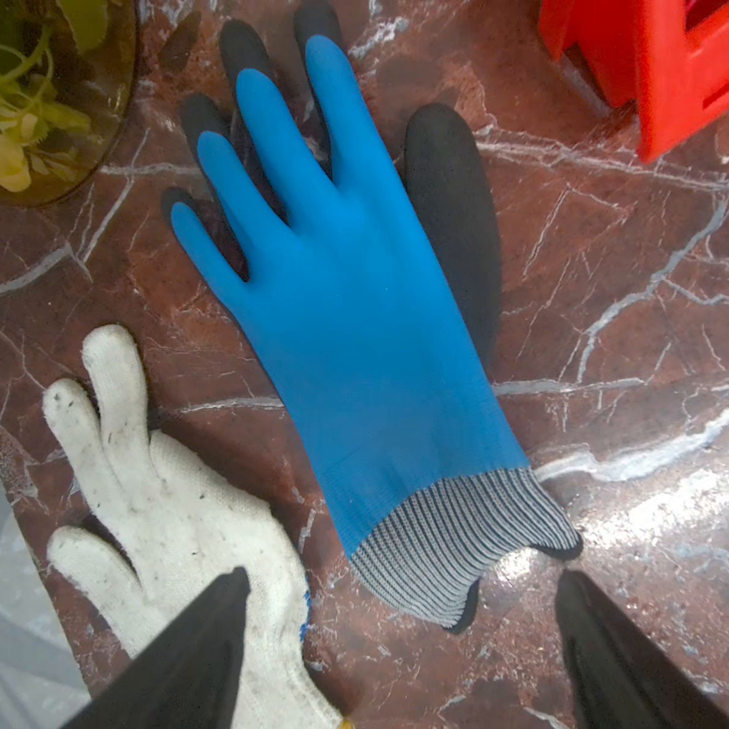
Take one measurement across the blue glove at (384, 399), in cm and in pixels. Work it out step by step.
Physical size: about 19.0 cm
Endpoints: (236, 95), (474, 584)
Size in pixels = sqrt((474 - 236)^2 + (584 - 95)^2) = 544 px
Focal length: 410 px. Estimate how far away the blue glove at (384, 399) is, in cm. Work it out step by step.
Depth = focal length * physical size / size in pixels = 410 * 19.0 / 544 = 14.3 cm
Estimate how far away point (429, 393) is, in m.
0.139
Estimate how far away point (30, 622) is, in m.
0.279
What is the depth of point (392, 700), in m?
0.195
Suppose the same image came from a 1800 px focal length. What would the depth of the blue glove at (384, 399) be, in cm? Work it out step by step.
Depth = focal length * physical size / size in pixels = 1800 * 19.0 / 544 = 62.9 cm
